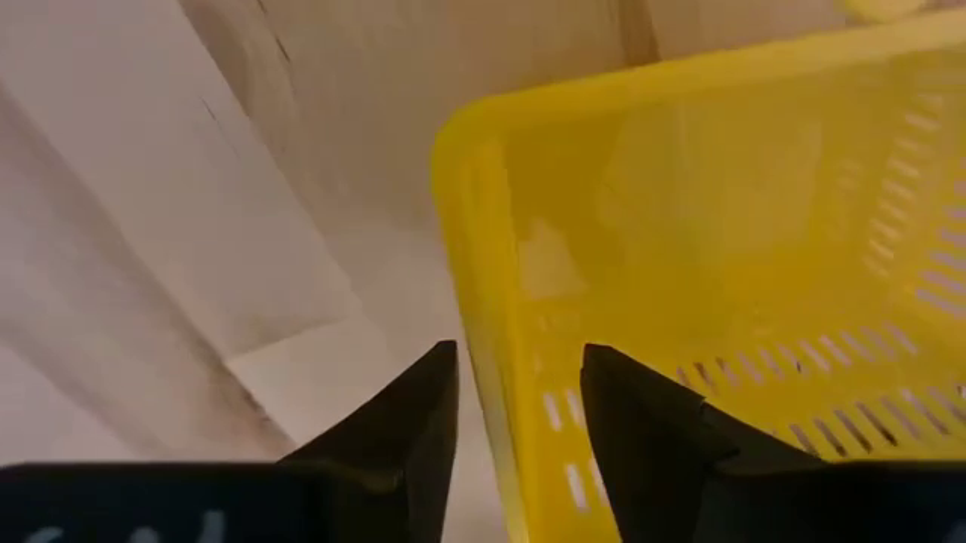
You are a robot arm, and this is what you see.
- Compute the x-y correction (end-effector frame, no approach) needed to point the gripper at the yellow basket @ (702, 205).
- right 4.8 cm, up 2.7 cm
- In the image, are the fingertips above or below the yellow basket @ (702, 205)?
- below
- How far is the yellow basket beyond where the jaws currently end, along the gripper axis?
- approximately 3.2 cm
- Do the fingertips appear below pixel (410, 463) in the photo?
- no
